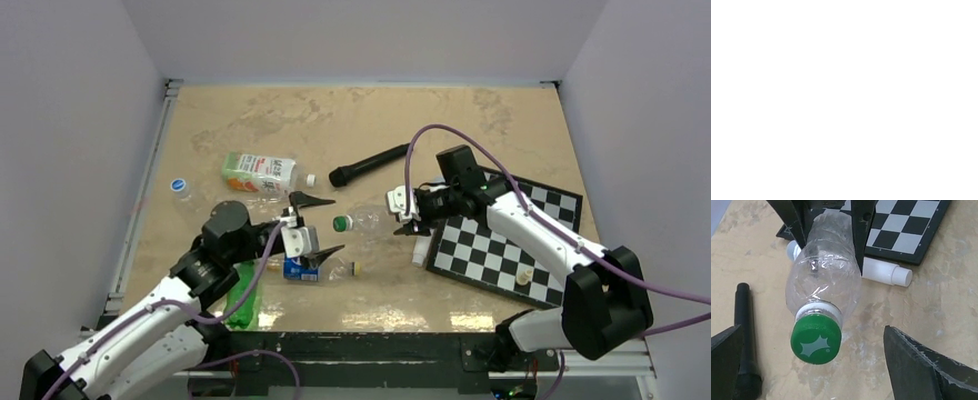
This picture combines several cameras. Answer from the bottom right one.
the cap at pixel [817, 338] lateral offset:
Right: 0.002 m
